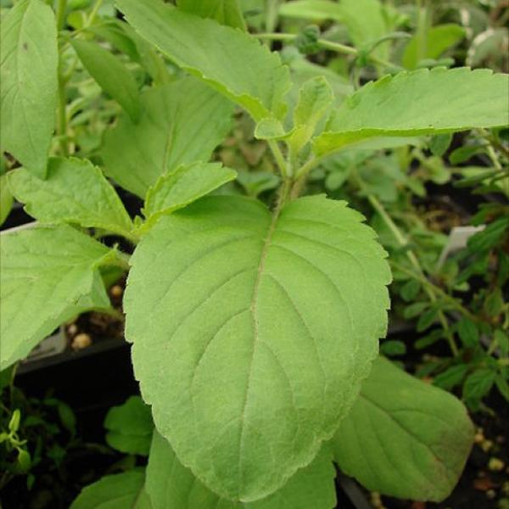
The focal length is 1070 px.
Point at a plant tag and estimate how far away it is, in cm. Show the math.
Position in the image: (457, 241)
Endpoints: (437, 262), (484, 225)
Apparent span = √((484 − 437)² + (262 − 225)²) = 60 px
Real span ≈ 1.8 cm
Depth = focal length × real span / apparent span = 1070 × 1.8 / 60 = 32.1 cm
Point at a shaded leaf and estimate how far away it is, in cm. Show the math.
Position in the image: (405, 437)
Endpoints: (357, 401), (459, 476)
Apparent span = √((459 − 357)² + (476 − 401)²) = 127 px
Real span ≈ 3.1 cm
Depth = focal length × real span / apparent span = 1070 × 3.1 / 127 = 26.1 cm
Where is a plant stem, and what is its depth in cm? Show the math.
Position in the image: (415, 265)
Endpoints: (359, 180), (457, 355)
Apparent span = √((457 − 359)² + (355 − 180)²) = 201 px
Real span ≈ 6.4 cm
Depth = focal length × real span / apparent span = 1070 × 6.4 / 201 = 34.1 cm
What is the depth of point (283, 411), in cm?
18.9
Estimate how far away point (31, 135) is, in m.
0.226
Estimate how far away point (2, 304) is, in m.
0.212
